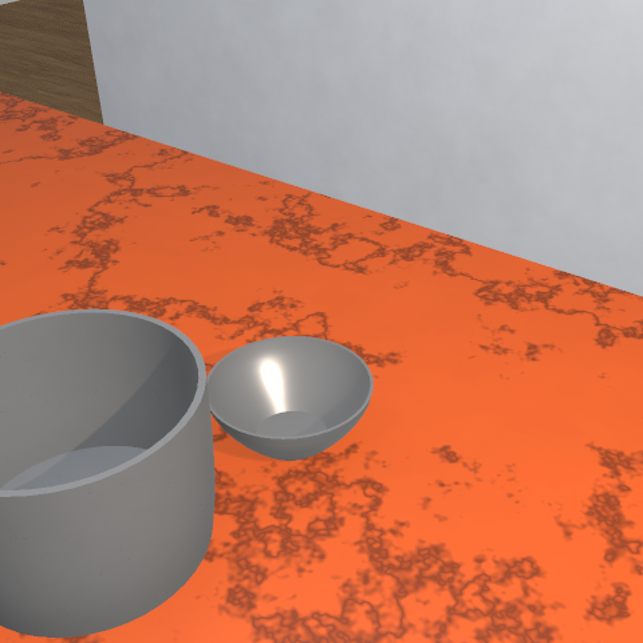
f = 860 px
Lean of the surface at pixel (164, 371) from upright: 1 deg
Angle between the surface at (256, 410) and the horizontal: 47 deg
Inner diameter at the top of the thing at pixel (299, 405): 0.091 meters
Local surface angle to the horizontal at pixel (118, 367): 89 deg
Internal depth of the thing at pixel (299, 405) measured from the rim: 0.037 meters
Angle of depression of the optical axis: 33 deg
